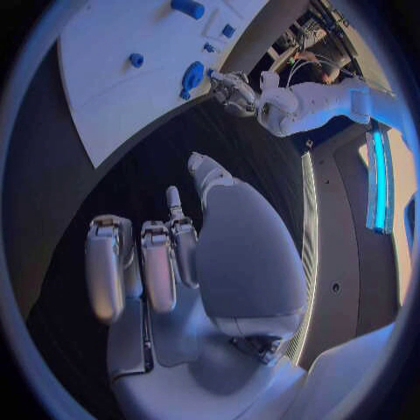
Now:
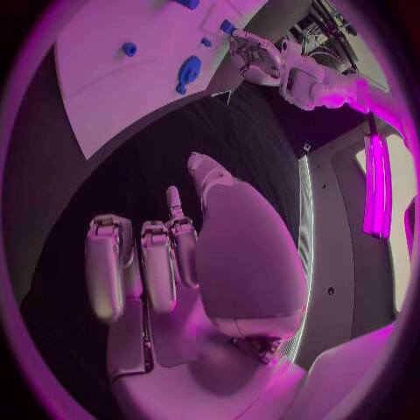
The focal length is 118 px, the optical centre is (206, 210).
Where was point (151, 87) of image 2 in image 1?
[157, 94]
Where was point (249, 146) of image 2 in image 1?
[252, 145]
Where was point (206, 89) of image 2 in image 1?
[208, 93]
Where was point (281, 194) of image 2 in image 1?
[284, 192]
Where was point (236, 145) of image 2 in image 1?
[239, 145]
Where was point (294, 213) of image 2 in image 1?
[298, 210]
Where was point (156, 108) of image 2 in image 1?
[161, 115]
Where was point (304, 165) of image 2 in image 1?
[307, 161]
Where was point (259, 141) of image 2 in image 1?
[261, 139]
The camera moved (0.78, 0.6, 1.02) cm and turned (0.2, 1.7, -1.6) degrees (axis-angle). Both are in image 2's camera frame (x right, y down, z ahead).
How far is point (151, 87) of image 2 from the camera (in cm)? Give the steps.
In image 1: (157, 94)
Lens distortion: too large to triangulate
Estimated depth ≈ 15.7 cm
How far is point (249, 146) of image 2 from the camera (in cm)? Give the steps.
In image 1: (252, 145)
Lens distortion: too large to triangulate
Estimated depth ≈ 110.9 cm
